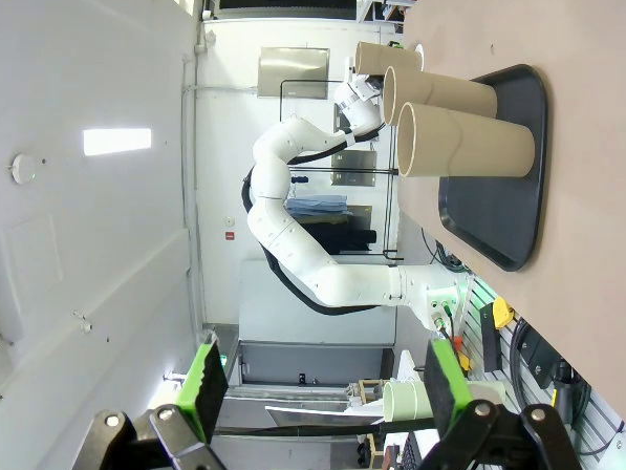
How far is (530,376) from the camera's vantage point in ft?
1.929

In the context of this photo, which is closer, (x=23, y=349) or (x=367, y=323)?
(x=23, y=349)

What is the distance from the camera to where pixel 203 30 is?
4.514 m

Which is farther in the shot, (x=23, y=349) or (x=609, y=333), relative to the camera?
(x=23, y=349)

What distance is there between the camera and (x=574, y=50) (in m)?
0.297

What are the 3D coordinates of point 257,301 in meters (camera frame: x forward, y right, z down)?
(4.738, -0.705, 0.841)

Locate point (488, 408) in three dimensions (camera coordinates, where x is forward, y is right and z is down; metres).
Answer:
(0.096, 0.051, 0.051)

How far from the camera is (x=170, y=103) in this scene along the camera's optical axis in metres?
3.885

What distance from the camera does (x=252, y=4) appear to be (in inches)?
179.79

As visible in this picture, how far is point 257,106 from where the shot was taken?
4.620 m

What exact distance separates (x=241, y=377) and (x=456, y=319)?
180.10 inches

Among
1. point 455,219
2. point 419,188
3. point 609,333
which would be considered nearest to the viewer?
point 609,333

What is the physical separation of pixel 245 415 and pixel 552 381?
3330 mm

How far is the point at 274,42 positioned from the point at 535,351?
4851 millimetres

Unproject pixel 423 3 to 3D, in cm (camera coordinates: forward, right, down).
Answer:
(80.9, 27.4, -58.4)

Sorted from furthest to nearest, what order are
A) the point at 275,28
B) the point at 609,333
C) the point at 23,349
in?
the point at 275,28
the point at 23,349
the point at 609,333

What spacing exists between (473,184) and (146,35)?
3.590 m

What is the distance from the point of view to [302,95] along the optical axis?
455.7 centimetres

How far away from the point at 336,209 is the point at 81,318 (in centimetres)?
312.4

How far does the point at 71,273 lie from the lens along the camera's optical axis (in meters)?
2.161

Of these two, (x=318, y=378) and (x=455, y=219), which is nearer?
(x=455, y=219)

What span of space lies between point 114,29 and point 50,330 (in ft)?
7.505

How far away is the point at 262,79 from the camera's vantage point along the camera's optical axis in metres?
4.561
